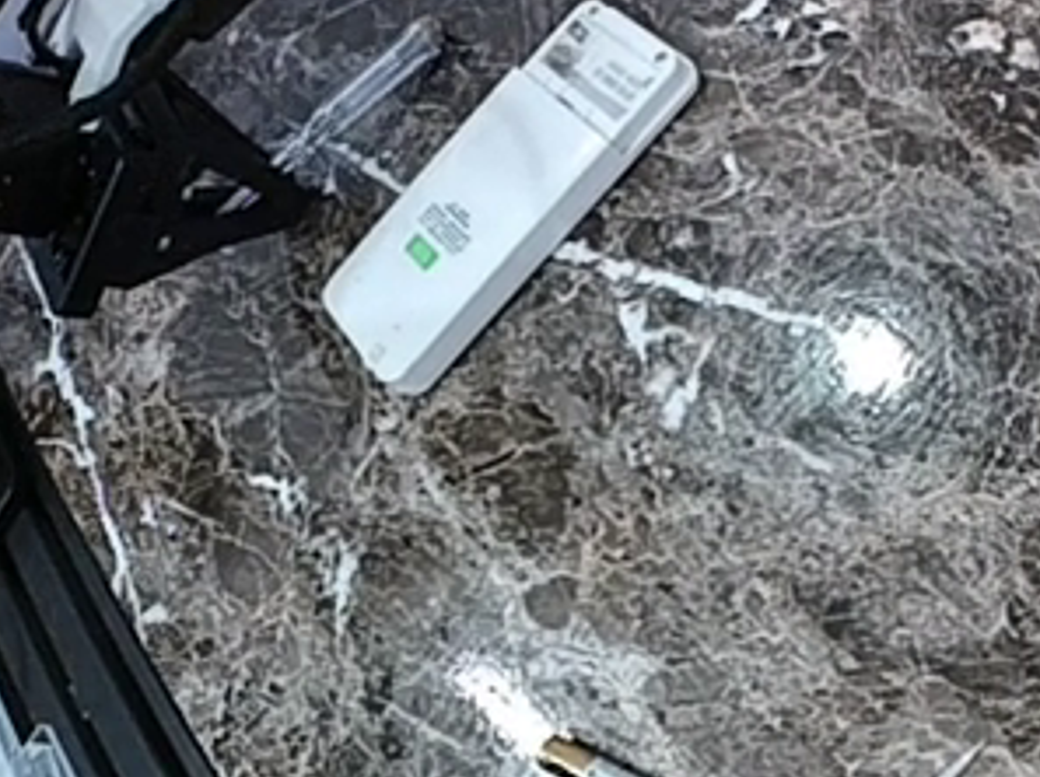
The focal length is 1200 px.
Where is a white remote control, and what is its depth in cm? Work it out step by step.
Position in the image: (583, 106)
Endpoints: (360, 352), (648, 32)
Size in the image = sqrt((648 - 360)**2 + (352 - 32)**2) = 431 px
True size ~ 13.5 cm
Depth = focal length * true size / size in the image = 1200 * 13.5 / 431 = 37.6 cm
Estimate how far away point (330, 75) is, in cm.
45.8
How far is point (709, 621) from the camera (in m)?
0.306
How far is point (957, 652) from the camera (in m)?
0.267
